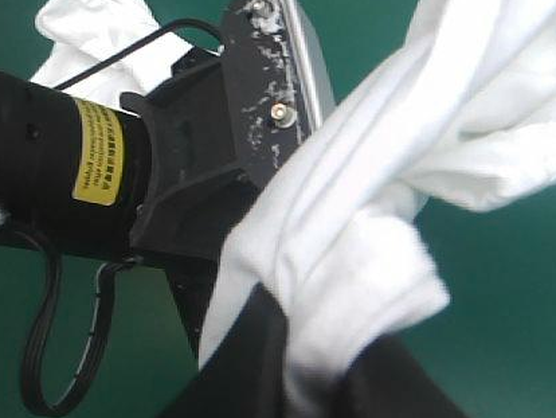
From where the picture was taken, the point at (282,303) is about 0.108 metres away.
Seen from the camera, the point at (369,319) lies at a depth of 0.094 metres.
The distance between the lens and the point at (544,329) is 0.302 metres.
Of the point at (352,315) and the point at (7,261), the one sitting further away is the point at (7,261).
